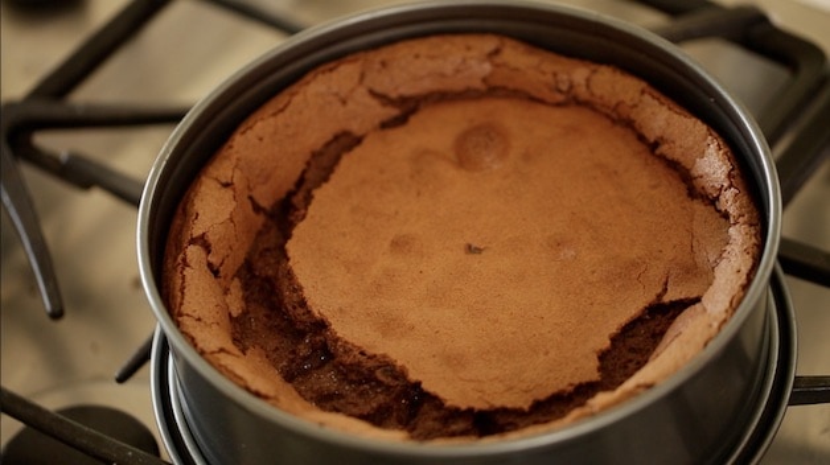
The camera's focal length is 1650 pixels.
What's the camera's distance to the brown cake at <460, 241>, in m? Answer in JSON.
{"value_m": 0.606}
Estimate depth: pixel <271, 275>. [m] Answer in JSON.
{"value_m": 0.610}
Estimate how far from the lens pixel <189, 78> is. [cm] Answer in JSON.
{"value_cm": 79.7}
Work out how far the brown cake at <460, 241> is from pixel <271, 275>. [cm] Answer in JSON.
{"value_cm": 7.1}
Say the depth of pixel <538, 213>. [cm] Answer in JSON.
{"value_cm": 61.1}
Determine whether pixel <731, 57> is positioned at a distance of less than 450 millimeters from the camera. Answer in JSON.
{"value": false}
